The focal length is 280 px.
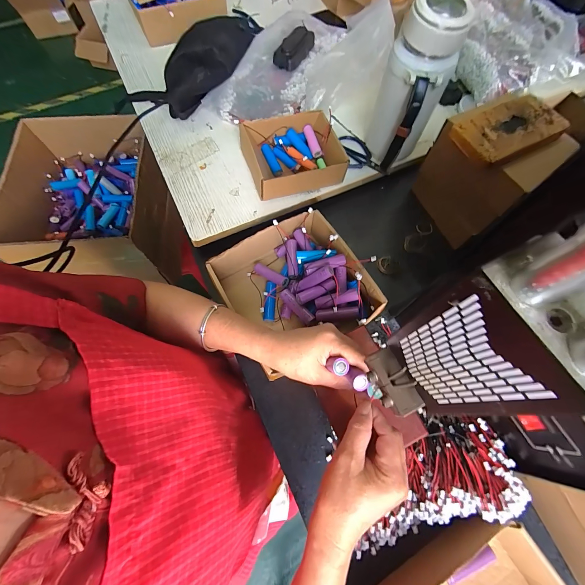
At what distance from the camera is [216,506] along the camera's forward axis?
0.750 feet

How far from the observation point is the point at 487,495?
1.042ft

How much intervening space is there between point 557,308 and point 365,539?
0.367 meters

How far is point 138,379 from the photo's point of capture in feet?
0.750

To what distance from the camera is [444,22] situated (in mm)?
359

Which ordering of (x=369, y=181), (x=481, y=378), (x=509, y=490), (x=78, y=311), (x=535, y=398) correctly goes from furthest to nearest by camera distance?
1. (x=369, y=181)
2. (x=509, y=490)
3. (x=78, y=311)
4. (x=481, y=378)
5. (x=535, y=398)

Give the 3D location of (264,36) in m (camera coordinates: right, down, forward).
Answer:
(-0.060, -0.561, 0.613)

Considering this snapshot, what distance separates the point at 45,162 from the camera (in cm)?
70.1

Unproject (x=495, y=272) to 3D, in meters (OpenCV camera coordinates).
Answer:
(0.089, -0.009, 0.123)

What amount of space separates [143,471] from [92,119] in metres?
0.805

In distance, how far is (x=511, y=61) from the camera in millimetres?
590

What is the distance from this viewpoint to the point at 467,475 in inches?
12.95

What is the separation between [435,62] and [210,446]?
1.839 feet

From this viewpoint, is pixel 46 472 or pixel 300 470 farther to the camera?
pixel 300 470

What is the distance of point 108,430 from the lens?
0.196 metres

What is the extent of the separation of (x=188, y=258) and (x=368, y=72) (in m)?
0.510

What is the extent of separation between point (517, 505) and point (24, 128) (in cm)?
112.2

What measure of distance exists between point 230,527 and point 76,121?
2.882 ft

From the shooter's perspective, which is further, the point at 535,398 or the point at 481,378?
the point at 481,378

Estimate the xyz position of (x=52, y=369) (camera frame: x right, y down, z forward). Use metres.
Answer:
(-0.157, 0.051, 0.184)

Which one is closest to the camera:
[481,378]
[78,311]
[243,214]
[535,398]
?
[535,398]

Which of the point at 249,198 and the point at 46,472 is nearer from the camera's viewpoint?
the point at 46,472

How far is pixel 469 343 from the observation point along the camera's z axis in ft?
0.468
